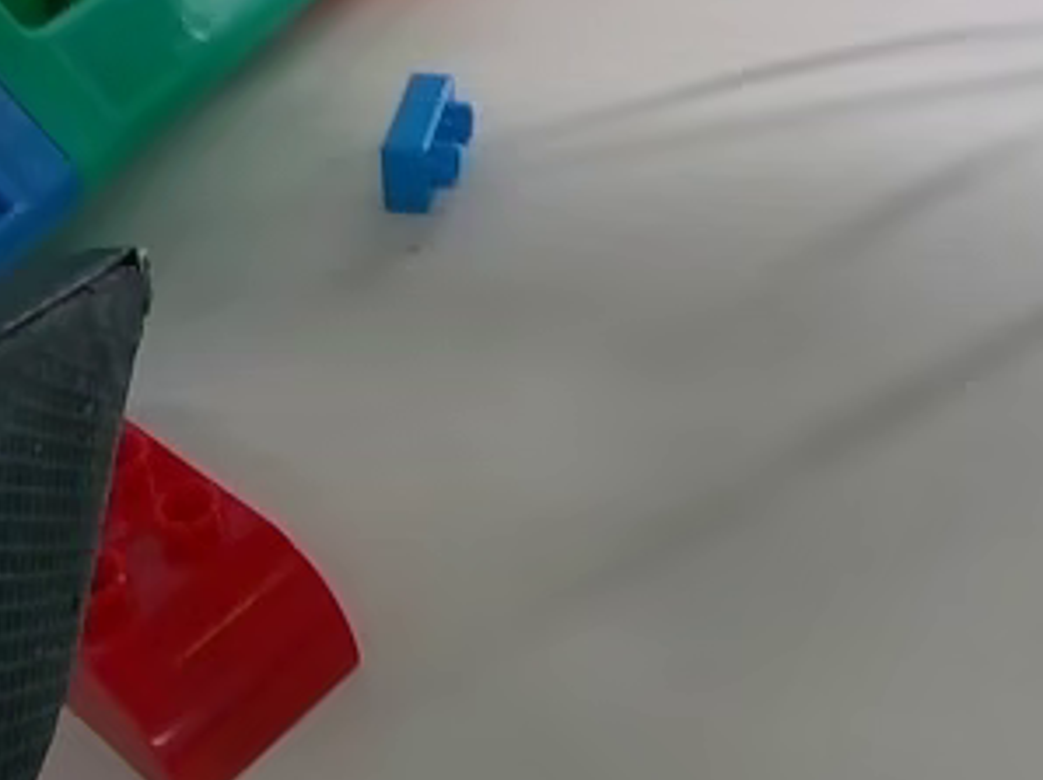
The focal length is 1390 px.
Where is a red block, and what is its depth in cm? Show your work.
Location: (218, 634)
Edge pixels: (78, 715), (265, 520)
Size in pixels = √((265 - 78)² + (715 - 520)²) = 270 px
Physical size ≈ 3.2 cm
Distance = focal length × physical size / size in pixels = 1390 × 3.2 / 270 = 16.5 cm
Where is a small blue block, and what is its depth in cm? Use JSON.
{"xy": [421, 159], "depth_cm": 25.8}
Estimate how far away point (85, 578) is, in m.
0.088
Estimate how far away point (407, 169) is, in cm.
26.0
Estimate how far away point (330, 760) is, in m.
0.166
